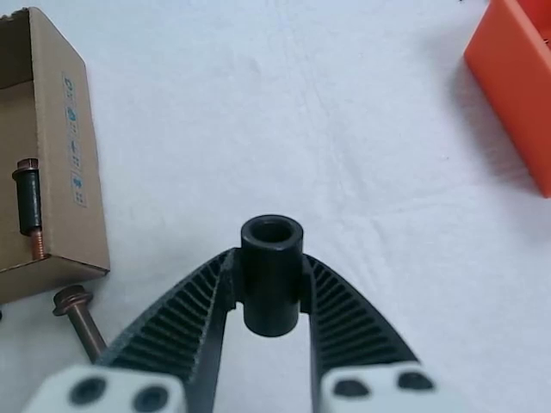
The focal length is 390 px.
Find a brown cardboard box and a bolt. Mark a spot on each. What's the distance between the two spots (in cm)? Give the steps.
Brown cardboard box: pixel (46, 125), depth ≈ 19.9 cm
Bolt: pixel (71, 300), depth ≈ 20.9 cm
Difference across the image ≈ 9.2 cm
Depth difference = 20.9 - 19.9 = 1.0 cm
Straight-line distance = sqrt(difference across the image^2 + depth difference^2) = sqrt(9.2^2 + 1.0^2) = 9.3 cm
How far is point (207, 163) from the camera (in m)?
0.238
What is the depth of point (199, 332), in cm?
9.4
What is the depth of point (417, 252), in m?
0.208
